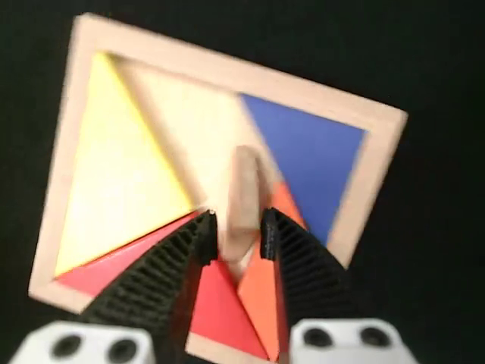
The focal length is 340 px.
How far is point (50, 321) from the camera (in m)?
0.162
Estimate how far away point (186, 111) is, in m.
0.140
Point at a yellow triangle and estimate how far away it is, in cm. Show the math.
Location: (126, 191)
Edges: (75, 163), (179, 182)
Size in the image = √((179 - 75)² + (182 - 163)²) = 106 px
Real size ≈ 4.5 cm
Distance from the camera = focal length × real size / size in the image = 340 × 4.5 / 106 = 14.4 cm
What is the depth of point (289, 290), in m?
0.090
